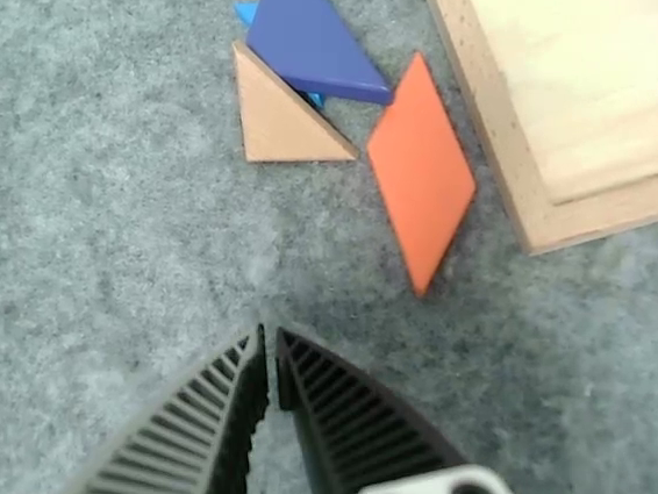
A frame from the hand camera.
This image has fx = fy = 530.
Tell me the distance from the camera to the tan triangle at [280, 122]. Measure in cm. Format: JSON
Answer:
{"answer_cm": 14.7}
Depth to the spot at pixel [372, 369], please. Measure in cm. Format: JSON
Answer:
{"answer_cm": 13.7}
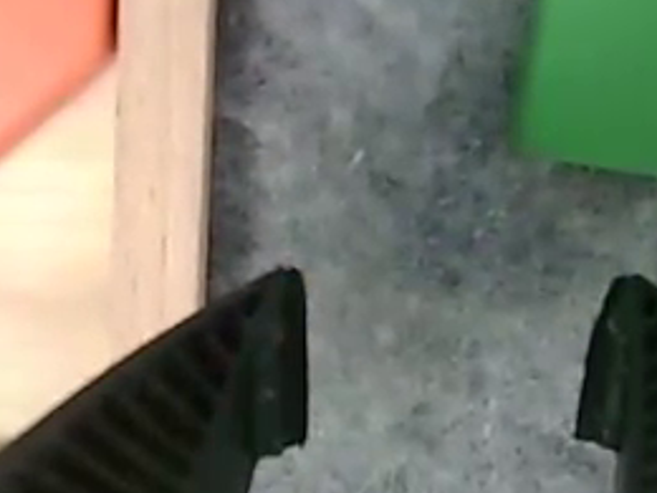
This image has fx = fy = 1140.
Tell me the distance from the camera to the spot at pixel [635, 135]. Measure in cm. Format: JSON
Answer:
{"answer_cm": 13.9}
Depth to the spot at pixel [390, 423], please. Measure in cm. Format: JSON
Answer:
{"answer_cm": 15.9}
